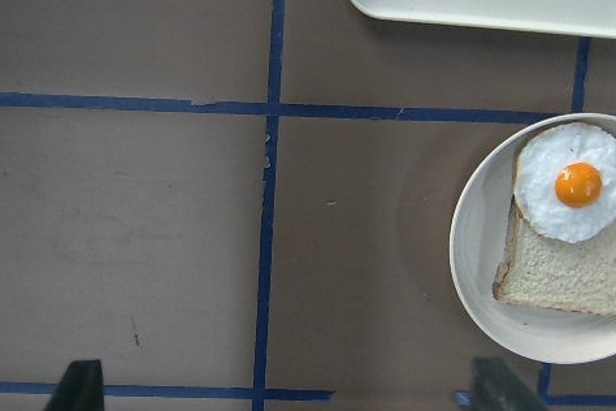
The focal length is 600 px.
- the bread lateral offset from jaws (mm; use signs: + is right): +269
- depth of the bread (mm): 480
